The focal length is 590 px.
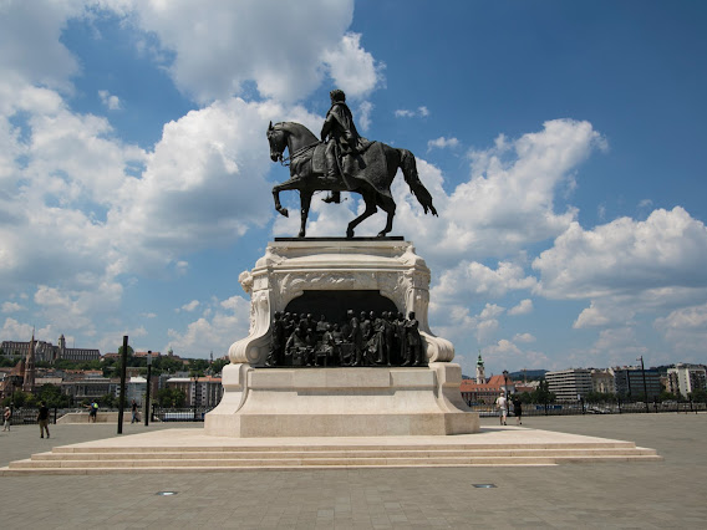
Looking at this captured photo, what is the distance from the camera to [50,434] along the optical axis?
2402 centimetres

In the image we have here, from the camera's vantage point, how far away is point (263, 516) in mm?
6977

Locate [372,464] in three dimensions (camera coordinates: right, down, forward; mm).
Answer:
(353, 3694, 10929)

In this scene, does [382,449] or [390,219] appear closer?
[382,449]

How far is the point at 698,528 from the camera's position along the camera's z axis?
6.34 m

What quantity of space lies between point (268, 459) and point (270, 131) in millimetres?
11156

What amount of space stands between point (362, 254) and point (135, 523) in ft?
36.7

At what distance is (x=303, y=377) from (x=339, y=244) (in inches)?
164

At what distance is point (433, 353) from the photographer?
15573mm

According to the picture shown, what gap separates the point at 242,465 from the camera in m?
10.9

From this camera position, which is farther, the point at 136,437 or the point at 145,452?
the point at 136,437

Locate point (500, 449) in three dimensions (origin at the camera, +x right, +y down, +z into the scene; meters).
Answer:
(2.87, 3.61, 11.60)

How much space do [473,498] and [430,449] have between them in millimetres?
3653

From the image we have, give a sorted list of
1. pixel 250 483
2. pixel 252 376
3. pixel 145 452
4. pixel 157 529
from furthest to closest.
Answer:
pixel 252 376
pixel 145 452
pixel 250 483
pixel 157 529

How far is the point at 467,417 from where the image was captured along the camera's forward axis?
582 inches

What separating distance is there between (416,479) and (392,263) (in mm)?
7888

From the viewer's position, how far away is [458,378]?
15277mm

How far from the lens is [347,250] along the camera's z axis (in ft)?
56.0

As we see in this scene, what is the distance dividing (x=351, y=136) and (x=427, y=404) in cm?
817

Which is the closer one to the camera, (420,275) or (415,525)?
(415,525)

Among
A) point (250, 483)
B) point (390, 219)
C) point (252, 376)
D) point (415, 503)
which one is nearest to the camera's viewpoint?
point (415, 503)

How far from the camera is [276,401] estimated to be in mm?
14804

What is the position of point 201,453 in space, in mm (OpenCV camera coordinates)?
(-2954, 3649, 11345)
